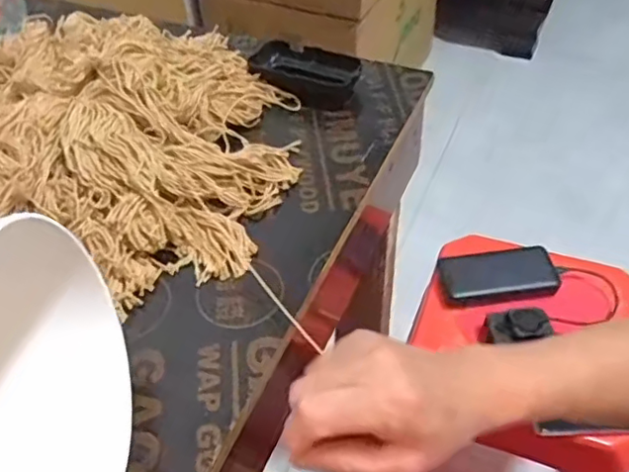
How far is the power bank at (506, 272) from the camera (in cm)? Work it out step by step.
Edges: (439, 282), (557, 268)
Real size ≈ 16.8 cm
Apparent size = √((557 - 439)² + (282 - 268)²) = 119 px
Focal length ≈ 590 px
Distance = focal length · real size / apparent size = 590 · 16.8 / 119 = 83.3 cm
